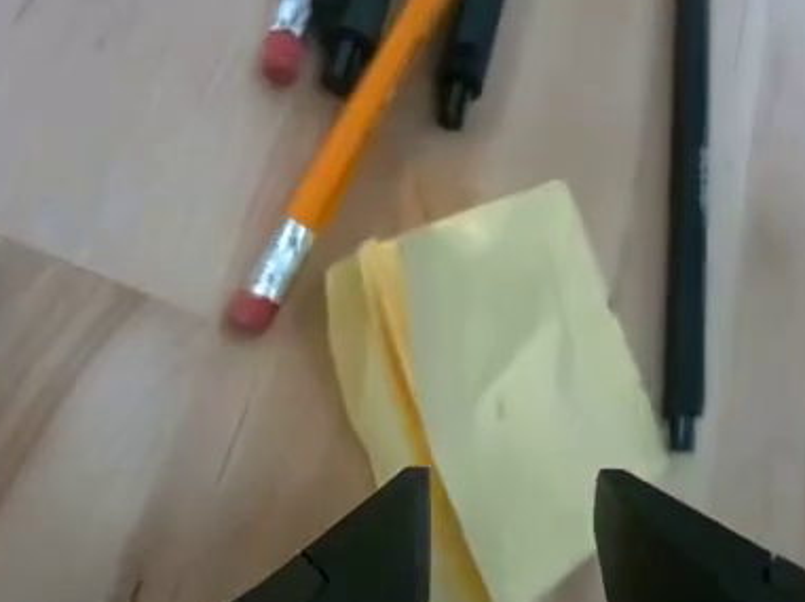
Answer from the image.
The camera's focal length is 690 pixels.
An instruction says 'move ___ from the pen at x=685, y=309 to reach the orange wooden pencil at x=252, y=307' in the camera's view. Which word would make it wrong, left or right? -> Right
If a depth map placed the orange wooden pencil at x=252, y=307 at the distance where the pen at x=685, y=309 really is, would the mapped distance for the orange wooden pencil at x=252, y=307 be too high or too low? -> Too high
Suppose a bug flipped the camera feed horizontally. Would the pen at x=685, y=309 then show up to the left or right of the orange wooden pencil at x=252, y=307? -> Left
